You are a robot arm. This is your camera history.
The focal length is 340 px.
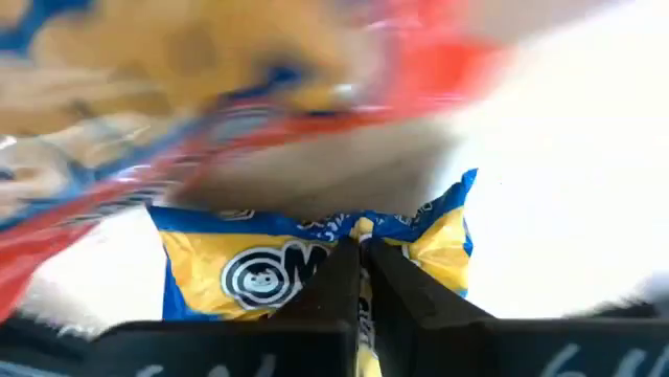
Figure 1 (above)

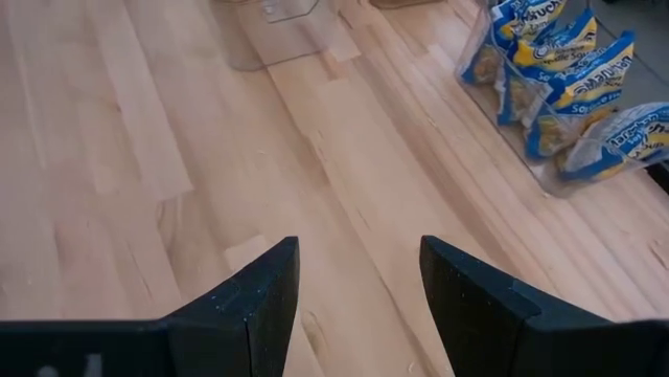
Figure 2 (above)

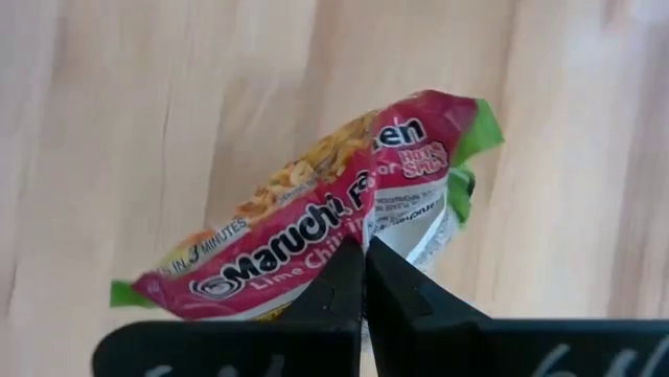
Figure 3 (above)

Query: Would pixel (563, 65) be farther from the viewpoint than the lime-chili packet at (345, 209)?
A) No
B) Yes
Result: B
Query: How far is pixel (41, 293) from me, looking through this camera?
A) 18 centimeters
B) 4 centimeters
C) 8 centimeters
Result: A
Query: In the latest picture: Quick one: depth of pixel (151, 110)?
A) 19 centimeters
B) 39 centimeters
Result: A
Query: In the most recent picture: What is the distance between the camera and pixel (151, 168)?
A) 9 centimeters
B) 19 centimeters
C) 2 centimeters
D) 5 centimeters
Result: B
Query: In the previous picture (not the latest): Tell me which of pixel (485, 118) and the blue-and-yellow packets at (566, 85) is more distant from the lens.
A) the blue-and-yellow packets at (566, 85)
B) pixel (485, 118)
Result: B
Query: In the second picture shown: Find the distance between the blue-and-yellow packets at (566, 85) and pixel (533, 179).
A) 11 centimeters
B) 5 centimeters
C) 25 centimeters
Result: A
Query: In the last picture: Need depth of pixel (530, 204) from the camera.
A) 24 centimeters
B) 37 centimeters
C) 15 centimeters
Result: A
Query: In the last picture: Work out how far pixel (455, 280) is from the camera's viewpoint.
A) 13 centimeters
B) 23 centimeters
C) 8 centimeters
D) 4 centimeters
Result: B
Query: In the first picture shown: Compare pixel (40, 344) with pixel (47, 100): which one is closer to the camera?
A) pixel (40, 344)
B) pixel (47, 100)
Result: B
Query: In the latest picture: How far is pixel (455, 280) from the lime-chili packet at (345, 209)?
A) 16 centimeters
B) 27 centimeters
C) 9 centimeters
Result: A
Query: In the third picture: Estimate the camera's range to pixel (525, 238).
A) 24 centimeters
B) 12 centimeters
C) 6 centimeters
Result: A
